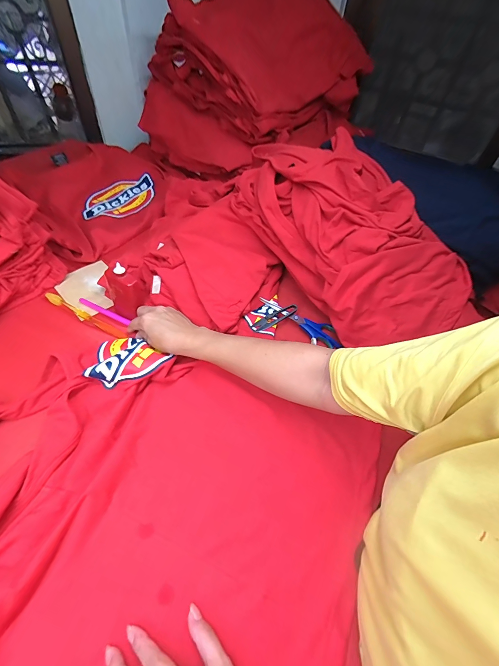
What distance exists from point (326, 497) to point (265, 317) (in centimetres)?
31.3

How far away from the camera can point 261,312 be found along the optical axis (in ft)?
1.871

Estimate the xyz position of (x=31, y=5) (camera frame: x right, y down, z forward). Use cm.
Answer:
(-65.8, -98.8, 88.9)

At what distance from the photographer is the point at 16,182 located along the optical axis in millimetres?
697

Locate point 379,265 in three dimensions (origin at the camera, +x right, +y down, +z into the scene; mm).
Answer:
(221, -116, 502)

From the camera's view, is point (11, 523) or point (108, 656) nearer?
point (108, 656)

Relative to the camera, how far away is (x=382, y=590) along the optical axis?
255 mm

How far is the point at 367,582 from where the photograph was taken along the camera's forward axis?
11.33 inches

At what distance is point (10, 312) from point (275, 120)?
758 millimetres

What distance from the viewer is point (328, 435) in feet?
1.461

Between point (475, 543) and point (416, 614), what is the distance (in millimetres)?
74

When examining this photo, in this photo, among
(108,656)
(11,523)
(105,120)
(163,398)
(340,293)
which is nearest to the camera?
(108,656)

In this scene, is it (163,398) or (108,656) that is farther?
(163,398)

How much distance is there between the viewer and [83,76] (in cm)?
87.2

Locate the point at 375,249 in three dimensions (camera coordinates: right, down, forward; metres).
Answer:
(0.213, -0.141, 0.497)

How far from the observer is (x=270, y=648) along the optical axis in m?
0.304

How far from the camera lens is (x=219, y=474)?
40.7cm

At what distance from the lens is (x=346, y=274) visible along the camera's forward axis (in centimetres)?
50.0

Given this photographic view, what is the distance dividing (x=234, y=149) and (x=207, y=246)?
13.88 inches

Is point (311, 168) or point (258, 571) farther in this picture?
point (311, 168)

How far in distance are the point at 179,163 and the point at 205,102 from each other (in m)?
0.161

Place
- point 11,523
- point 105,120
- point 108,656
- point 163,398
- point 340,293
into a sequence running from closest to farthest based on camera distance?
point 108,656 → point 11,523 → point 163,398 → point 340,293 → point 105,120

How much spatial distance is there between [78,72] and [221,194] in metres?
0.682
